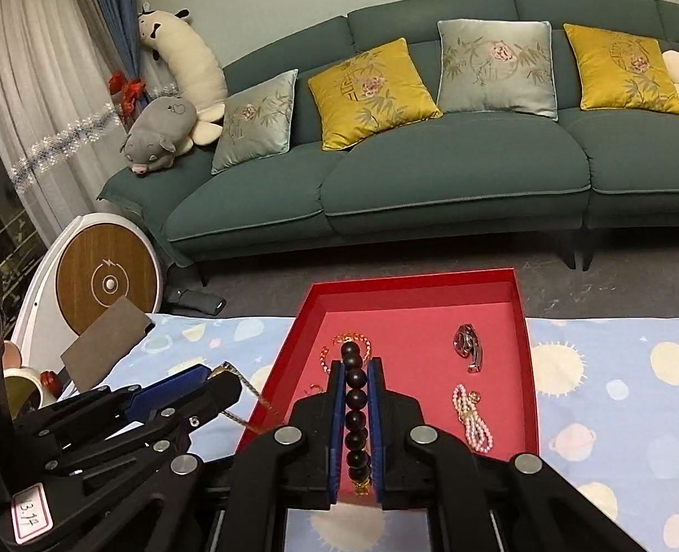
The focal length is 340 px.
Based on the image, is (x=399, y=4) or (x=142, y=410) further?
(x=399, y=4)

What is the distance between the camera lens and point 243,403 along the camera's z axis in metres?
0.363

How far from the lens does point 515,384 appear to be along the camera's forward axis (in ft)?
0.902

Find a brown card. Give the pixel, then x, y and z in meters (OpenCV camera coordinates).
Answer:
(107,343), at (-0.449, 0.126, 0.535)

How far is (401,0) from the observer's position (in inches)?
42.91

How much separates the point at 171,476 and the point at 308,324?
33.8 cm

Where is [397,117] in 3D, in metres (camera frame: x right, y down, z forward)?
(0.187, -0.527, 1.035)

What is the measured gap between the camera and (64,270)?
34.67 inches

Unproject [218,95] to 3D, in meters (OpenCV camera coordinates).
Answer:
(-0.644, -0.951, 1.533)

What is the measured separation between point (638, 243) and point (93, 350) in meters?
1.509

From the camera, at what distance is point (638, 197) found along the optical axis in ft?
1.827

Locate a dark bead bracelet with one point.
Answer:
(356, 414)

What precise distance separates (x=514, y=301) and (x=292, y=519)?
310 millimetres

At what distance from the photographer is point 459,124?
0.904m

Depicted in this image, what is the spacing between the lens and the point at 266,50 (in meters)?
1.356

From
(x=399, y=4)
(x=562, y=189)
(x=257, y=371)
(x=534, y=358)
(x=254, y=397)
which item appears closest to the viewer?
(x=534, y=358)

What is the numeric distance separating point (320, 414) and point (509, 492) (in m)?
0.056

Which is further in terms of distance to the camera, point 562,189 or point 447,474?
point 562,189

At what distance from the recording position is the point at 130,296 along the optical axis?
112.5 cm
